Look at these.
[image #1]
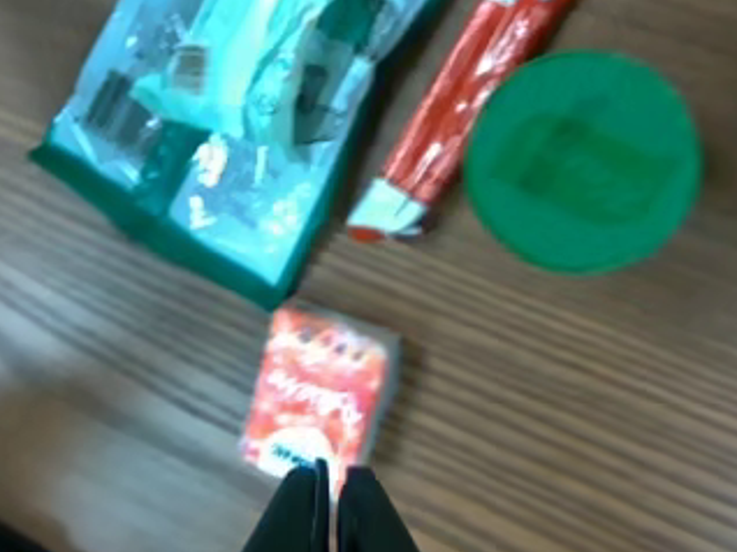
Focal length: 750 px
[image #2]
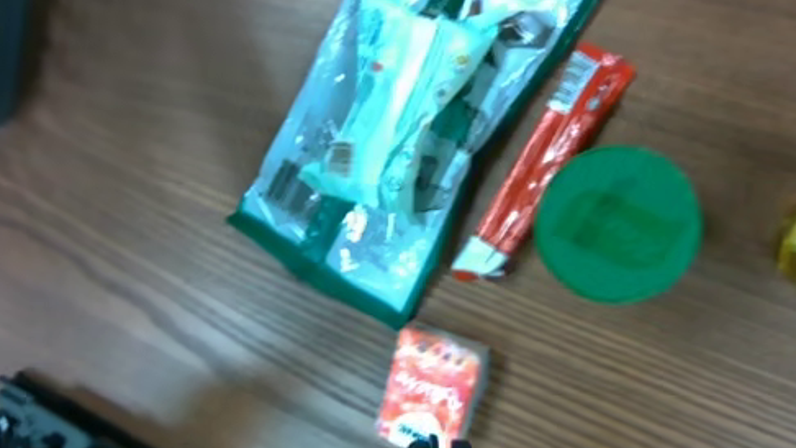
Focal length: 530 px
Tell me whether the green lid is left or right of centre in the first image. right
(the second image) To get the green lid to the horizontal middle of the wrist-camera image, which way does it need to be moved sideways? left
